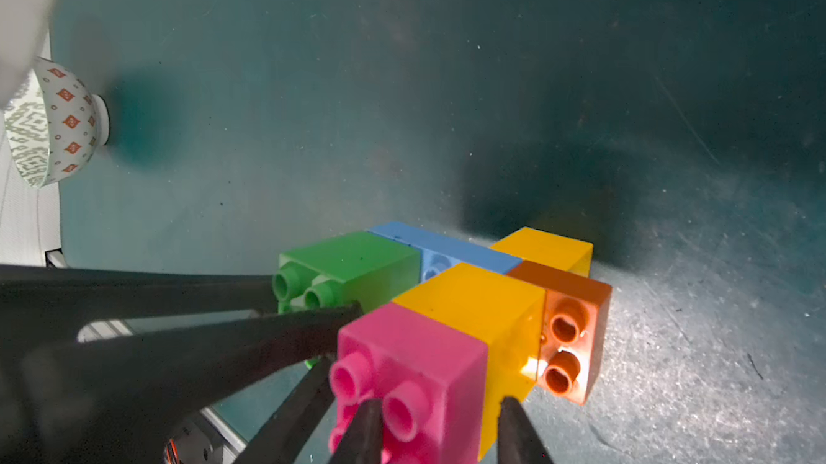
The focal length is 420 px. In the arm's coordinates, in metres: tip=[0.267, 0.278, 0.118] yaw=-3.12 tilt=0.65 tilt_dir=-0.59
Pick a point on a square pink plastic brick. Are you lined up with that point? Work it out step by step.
Square pink plastic brick: pixel (423, 338)
Where the gripper would land if it went straight down: (431, 426)
Error right in the picture ≈ -0.004 m
Error up in the picture ≈ 0.017 m
Picture right, in the arm's axes = (cos(yaw), sin(yaw)) = (cos(-3.12), sin(-3.12)) = (-1.000, -0.022)
Picture up, in the arm's axes = (-sin(yaw), cos(yaw)) = (0.022, -1.000)
Move = error right · picture right + error up · picture up = -0.004 · (-1.000, -0.022) + 0.017 · (0.022, -1.000) = (0.004, -0.017) m
Goal = tip + move = (0.267, 0.278) + (0.004, -0.017) = (0.271, 0.261) m
Length of the move = √(0.004² + (-0.017)²) = 0.017 m
Lined up (within 0.02 m)? 0.017 < 0.02, so yes
